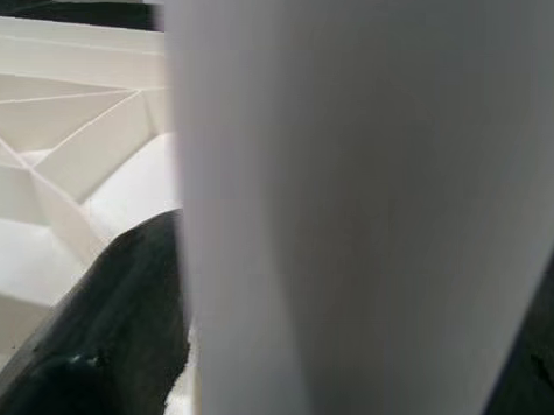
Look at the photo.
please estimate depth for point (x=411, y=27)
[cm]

Approx. 4.7 cm.

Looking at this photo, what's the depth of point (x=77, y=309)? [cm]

Approx. 6.6 cm.

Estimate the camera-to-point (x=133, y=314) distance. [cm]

Approx. 6.6 cm.

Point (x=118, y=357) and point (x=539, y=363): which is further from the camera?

Point (x=539, y=363).

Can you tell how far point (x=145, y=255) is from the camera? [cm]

Approx. 7.4 cm.

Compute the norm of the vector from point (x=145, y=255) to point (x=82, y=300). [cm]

Approx. 1.1 cm.

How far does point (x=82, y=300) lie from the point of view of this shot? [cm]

Approx. 6.7 cm.

